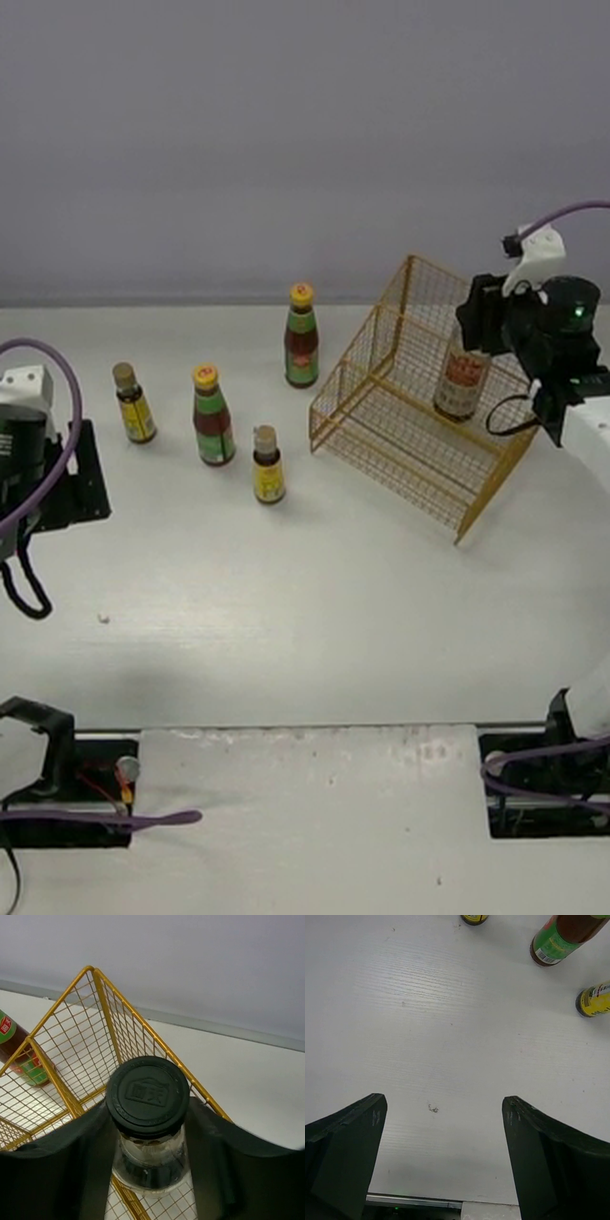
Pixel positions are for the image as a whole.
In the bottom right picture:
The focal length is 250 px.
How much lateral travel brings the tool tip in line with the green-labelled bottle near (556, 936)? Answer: It's 0.128 m right.
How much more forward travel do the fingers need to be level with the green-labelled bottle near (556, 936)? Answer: 0.229 m.
